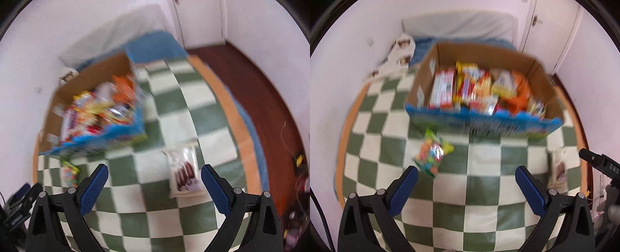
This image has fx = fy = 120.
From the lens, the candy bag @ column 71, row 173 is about 12.0 inches away.
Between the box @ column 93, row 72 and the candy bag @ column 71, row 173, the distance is 13.1 inches.
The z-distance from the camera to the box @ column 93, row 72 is 12.1 inches.
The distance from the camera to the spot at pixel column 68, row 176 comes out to 12.1 inches.
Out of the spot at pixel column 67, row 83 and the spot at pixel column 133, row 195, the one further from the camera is the spot at pixel column 67, row 83.
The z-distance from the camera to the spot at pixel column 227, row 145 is 8.2 inches.
